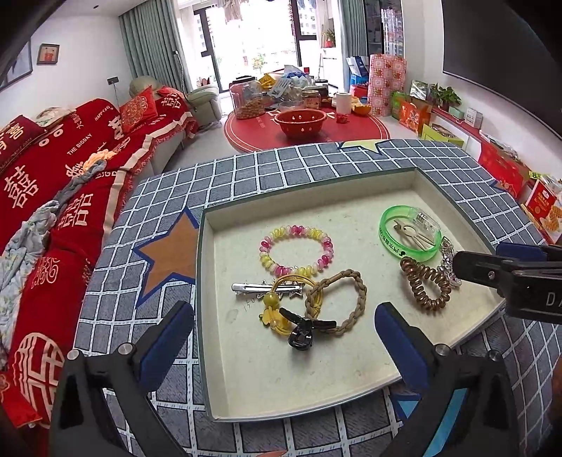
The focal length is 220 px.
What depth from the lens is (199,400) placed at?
0.436 feet

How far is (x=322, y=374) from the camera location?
14.0 centimetres

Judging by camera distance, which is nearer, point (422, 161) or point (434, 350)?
point (434, 350)

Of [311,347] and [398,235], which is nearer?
[311,347]

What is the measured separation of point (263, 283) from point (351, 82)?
10.892ft

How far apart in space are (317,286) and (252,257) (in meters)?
0.080

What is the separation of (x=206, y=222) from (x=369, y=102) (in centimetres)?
254.2

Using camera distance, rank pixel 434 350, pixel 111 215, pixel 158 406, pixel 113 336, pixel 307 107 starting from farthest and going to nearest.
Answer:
pixel 307 107 > pixel 111 215 > pixel 113 336 > pixel 158 406 > pixel 434 350

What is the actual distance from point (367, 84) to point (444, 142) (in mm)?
2548

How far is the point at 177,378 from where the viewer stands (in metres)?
0.146

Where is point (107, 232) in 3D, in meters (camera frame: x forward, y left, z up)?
(0.692, 0.741, 0.034)

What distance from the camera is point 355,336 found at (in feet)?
0.512

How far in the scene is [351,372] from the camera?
0.137 m

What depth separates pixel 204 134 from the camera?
2089 millimetres

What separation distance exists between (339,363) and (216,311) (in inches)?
4.59

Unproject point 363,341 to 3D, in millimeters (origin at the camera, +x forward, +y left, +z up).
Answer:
(152, -64, -81)

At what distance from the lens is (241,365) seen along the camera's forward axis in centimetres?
15.2

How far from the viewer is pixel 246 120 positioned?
925 mm

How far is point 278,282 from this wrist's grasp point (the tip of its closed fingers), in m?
0.056

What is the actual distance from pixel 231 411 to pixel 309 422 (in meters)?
0.060

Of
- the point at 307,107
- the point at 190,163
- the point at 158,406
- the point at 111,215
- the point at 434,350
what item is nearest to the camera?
the point at 434,350

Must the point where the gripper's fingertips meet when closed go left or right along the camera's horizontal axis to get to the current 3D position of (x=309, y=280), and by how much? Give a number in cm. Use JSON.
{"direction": "right", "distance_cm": 2.3}

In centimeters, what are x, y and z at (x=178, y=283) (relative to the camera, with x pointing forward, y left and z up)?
(21.4, 11.4, -4.6)

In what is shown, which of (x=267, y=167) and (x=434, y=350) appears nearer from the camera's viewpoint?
(x=434, y=350)

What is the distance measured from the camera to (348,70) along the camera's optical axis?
7.677ft

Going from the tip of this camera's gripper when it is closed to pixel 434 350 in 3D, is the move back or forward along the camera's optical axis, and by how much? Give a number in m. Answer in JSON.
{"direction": "back", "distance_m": 0.070}

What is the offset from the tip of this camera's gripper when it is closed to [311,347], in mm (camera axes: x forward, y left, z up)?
(25, -22, -50)
